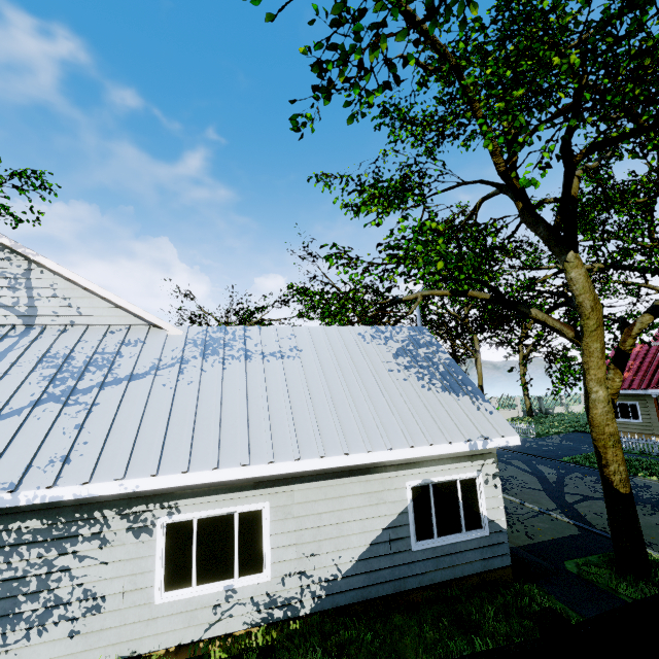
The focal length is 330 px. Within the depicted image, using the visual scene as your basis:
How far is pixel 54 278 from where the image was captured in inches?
348

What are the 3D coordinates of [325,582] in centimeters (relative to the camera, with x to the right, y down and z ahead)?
(-7, 501, 653)

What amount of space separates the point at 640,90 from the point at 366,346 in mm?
8085

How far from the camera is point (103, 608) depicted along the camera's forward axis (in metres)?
5.54

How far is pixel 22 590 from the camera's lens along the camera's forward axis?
17.4ft

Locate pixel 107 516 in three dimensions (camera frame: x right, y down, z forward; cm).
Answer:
(-390, 328, 579)

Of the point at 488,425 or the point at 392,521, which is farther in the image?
the point at 488,425

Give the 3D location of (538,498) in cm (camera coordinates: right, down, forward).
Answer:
(827, 672, 1307)

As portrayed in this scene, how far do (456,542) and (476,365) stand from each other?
3147 centimetres

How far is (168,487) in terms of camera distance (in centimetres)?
610

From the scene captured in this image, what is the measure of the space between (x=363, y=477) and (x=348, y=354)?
3.41 meters

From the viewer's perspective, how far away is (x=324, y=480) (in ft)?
22.6

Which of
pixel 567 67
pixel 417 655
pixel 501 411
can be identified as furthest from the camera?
pixel 501 411

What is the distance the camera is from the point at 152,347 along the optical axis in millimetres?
8539

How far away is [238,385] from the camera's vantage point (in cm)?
782

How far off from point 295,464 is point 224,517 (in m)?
1.67

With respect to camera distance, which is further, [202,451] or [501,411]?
[501,411]

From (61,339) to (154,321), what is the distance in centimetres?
215

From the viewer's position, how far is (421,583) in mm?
7020

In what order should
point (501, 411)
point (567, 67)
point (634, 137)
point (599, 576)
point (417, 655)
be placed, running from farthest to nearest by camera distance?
point (501, 411) > point (599, 576) > point (634, 137) > point (567, 67) > point (417, 655)

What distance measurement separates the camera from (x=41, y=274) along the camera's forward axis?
8.78 metres

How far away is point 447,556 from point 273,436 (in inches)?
187

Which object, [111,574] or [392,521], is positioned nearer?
[111,574]
